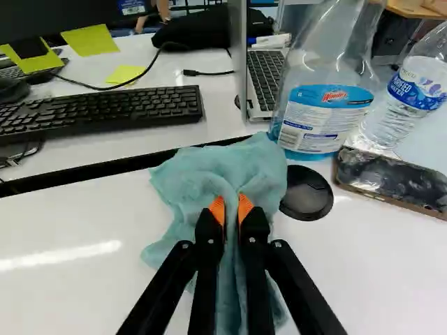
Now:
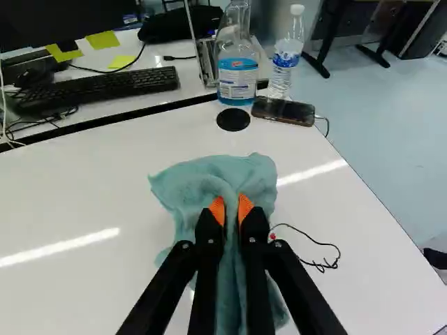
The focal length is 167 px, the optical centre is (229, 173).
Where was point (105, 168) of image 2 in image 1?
[46, 296]
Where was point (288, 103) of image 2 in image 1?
[399, 166]
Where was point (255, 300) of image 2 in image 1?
on the gripper
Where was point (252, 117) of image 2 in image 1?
[336, 189]
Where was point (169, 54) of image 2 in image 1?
[192, 68]
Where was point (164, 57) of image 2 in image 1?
[184, 71]
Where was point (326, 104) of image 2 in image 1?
hidden
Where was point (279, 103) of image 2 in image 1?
[383, 165]
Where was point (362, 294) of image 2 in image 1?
out of view
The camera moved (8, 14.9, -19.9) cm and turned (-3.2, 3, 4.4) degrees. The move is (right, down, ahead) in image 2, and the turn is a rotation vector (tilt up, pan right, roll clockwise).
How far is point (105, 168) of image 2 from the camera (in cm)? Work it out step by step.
Match in image 1: (46, 296)
Lens distortion: too large to triangulate
Depth ~ 36.5 cm
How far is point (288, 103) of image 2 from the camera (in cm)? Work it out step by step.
Match in image 1: (399, 166)
Lens distortion: small
Corrected for the turn = (399, 166) rotated by (3.2, -3, -4.4) degrees = (382, 145)
Parallax in x = 382 - 288 = 94 px
Pixels from centre = 382 - 229 = 153 px
Depth = (focal length * move right - pixels from centre * move ahead) / parallax = (167 * 8 - 153 * (-19.9)) / 94 = (1336 - (-3044.7)) / 94 = 4380.7 / 94 = 46.6 cm
